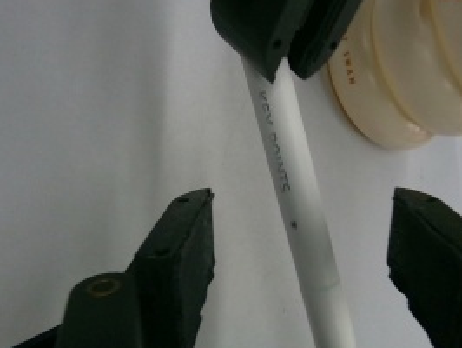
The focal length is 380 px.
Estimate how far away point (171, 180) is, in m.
0.15
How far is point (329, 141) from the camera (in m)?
0.22
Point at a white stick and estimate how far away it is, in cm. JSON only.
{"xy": [271, 94], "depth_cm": 10.7}
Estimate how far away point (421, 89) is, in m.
0.19
